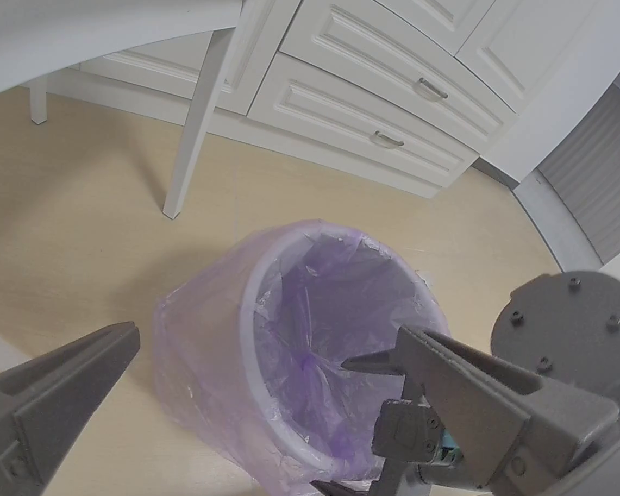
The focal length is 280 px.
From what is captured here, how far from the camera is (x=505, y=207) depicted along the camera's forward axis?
1.74m

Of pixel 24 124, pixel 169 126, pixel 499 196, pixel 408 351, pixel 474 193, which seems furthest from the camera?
pixel 499 196

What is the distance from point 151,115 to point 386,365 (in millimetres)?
676

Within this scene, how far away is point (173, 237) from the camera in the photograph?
1.473 feet

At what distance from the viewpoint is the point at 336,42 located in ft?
1.59

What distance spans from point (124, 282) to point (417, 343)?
41.4 centimetres

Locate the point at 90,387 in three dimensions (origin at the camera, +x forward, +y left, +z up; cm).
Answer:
(6.1, 5.8, -4.2)

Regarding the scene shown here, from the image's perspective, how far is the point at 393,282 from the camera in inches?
12.91

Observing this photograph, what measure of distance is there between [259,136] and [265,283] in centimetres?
55.7

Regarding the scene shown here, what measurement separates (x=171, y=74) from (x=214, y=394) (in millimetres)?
586

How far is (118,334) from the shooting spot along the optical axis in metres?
0.08

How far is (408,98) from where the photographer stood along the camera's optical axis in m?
0.64

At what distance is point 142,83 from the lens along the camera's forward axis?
1.532ft

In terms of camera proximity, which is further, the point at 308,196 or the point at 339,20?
the point at 308,196

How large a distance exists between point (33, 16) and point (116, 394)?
395mm

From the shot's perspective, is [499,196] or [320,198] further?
[499,196]

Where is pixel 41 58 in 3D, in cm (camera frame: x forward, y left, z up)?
(6.7, 11.3, 7.6)

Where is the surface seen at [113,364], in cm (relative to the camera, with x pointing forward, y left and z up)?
(7.3, 5.9, -3.9)

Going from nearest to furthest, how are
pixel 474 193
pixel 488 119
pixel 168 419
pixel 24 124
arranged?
pixel 168 419, pixel 24 124, pixel 488 119, pixel 474 193

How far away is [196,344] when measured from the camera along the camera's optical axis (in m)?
0.22

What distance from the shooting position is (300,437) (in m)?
0.17

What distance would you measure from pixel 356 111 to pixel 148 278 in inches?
23.61

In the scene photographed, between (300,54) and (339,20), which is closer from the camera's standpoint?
(339,20)
